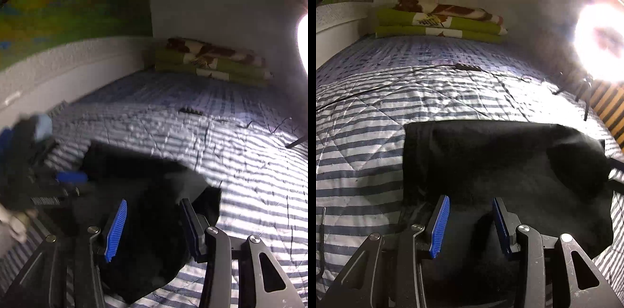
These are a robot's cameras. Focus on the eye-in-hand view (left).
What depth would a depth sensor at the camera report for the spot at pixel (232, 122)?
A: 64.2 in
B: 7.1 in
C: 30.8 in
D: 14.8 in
D: 14.8 in
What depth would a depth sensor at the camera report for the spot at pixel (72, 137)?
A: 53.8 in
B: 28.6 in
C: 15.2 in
C: 15.2 in
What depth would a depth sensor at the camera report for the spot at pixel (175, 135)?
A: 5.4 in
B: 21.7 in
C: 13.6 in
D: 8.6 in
C: 13.6 in
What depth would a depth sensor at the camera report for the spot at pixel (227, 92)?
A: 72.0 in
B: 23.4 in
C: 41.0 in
B: 23.4 in
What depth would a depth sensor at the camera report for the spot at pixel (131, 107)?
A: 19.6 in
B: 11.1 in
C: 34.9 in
A: 19.6 in
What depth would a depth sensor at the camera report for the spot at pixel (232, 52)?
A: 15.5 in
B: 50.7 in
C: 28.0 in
C: 28.0 in
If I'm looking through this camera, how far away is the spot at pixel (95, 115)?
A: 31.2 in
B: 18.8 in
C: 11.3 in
B: 18.8 in
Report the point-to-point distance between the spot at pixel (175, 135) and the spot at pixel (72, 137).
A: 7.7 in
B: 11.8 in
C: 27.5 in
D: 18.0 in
B: 11.8 in
